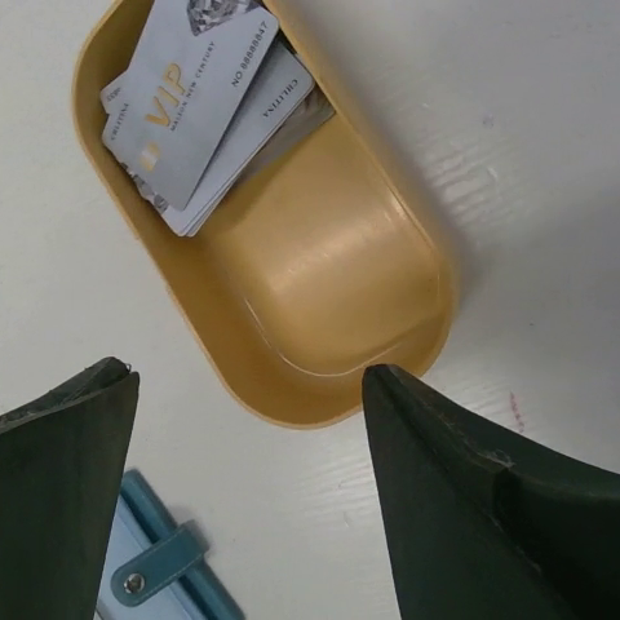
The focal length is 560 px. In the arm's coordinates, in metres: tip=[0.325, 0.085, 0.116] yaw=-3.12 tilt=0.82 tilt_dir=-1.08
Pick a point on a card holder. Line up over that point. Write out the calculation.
Card holder: at (159, 584)
Spot straight below the gripper: (357, 314)
Gap right in the image ~ -0.090 m
Gap up in the image ~ -0.142 m
Image right, in the arm's axes = (cos(yaw), sin(yaw)) = (cos(-3.12), sin(-3.12)) = (-1.000, -0.022)
Image up, in the arm's axes = (-sin(yaw), cos(yaw)) = (0.022, -1.000)
Move = gap right * image right + gap up * image up = -0.090 * (-1.000, -0.022) + (-0.142) * (0.022, -1.000) = (0.087, 0.144) m
Goal = tip + move = (0.325, 0.085) + (0.087, 0.144) = (0.412, 0.229) m
Length of the move = sqrt(0.087**2 + 0.144**2) = 0.168 m
Lined up before moving (within 0.02 m)? 0.168 >= 0.02, so no
